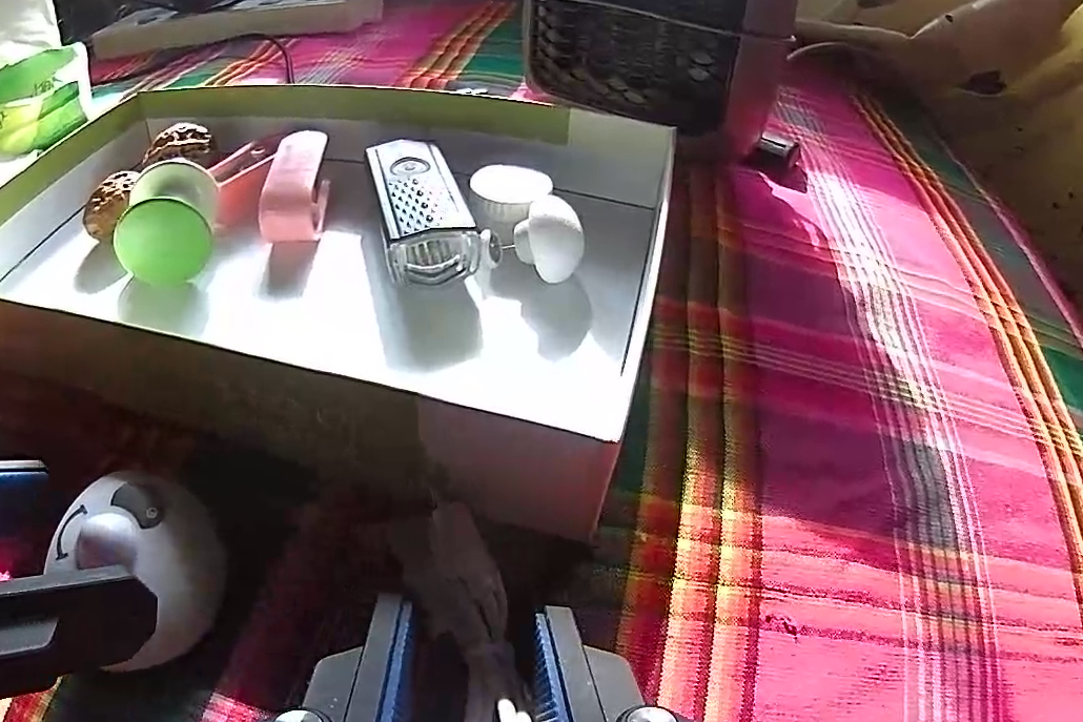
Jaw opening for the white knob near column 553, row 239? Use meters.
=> 0.020
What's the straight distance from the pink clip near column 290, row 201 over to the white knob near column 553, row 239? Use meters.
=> 0.085
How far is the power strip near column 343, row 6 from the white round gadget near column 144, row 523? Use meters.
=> 0.413
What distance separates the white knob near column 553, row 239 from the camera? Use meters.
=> 0.177
